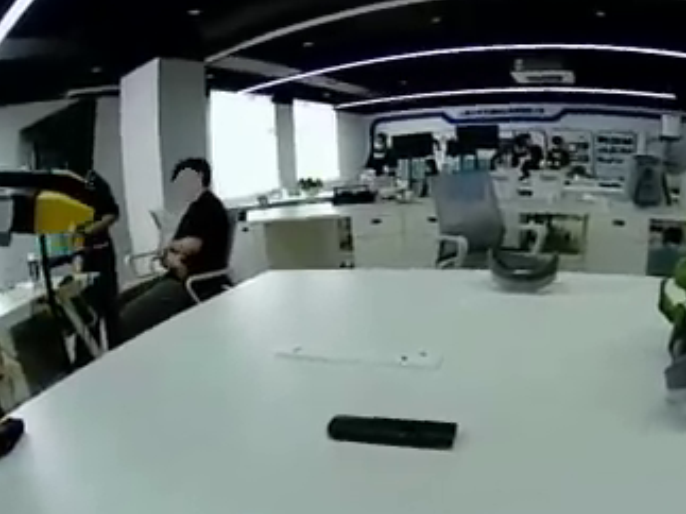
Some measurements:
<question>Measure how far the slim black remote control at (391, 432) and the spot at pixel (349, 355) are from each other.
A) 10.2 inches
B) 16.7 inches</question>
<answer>A</answer>
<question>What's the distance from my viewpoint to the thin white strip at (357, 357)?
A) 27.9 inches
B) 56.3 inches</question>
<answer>A</answer>
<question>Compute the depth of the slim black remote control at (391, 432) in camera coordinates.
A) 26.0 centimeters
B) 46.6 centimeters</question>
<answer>B</answer>
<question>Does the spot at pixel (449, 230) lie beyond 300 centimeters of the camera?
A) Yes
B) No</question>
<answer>B</answer>
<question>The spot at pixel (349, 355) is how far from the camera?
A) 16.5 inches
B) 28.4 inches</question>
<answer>B</answer>
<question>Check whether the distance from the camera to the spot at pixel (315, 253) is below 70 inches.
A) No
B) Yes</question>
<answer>A</answer>
